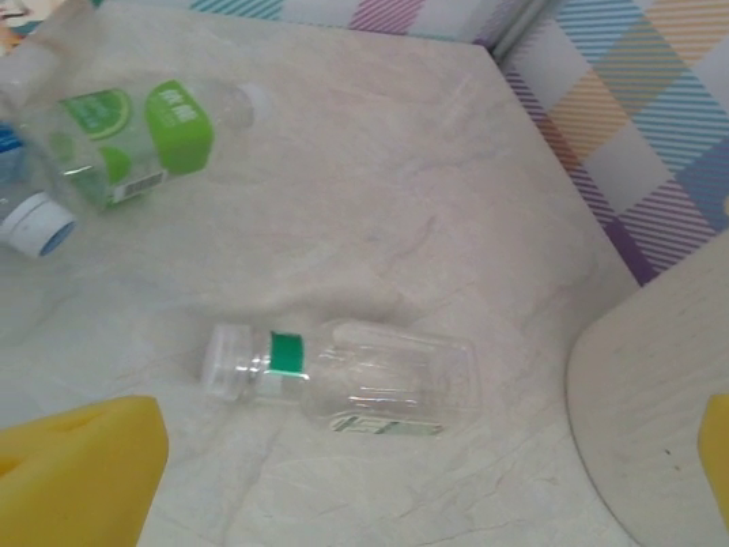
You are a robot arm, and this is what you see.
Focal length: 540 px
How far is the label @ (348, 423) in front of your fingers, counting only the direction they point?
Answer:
0.162 m.
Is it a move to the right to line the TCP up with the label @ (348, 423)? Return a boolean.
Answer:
False
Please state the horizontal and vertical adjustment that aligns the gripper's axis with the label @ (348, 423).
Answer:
Left 0.047 m / down 0.171 m.
